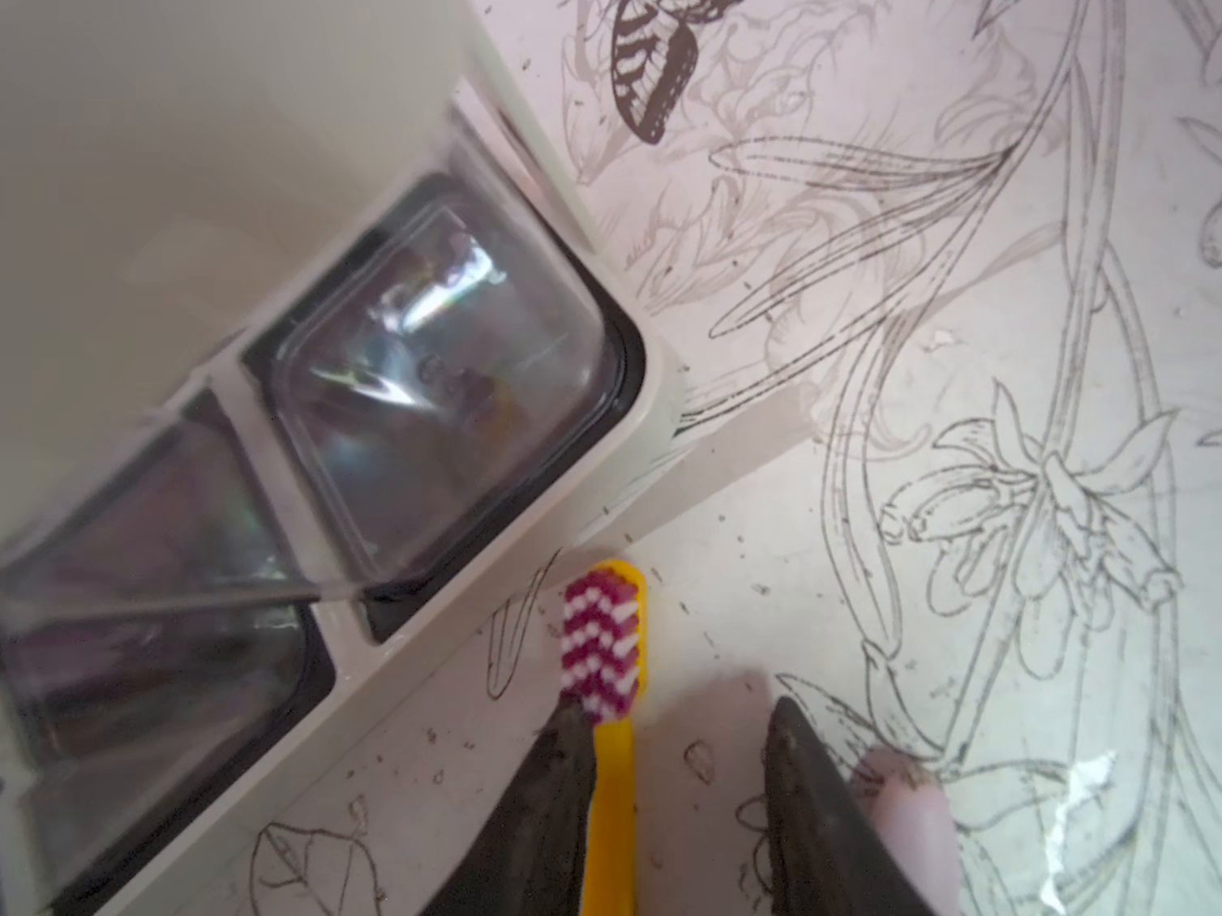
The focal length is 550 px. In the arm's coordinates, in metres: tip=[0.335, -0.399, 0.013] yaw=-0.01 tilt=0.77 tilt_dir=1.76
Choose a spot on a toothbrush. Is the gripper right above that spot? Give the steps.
Toothbrush: at (606, 597)
Where the gripper would land: (688, 720)
Error right in the picture ≈ -0.013 m
Error up in the picture ≈ 0.020 m
Picture right, in the arm's axes = (cos(yaw), sin(yaw)) = (cos(-0.01), sin(-0.01)) = (1.000, -0.010)
Picture up, in the arm's axes = (-sin(yaw), cos(yaw)) = (0.010, 1.000)
Move = error right × picture right + error up × picture up = -0.013 × (1.000, -0.010) + 0.020 × (0.010, 1.000) = (-0.013, 0.020) m
Goal = tip + move = (0.335, -0.399) + (-0.013, 0.020) = (0.322, -0.379) m
Distance to move = √((-0.013)² + 0.020²) = 0.024 m
Lined up (within 0.02 m)? 0.024 ≥ 0.02, so no
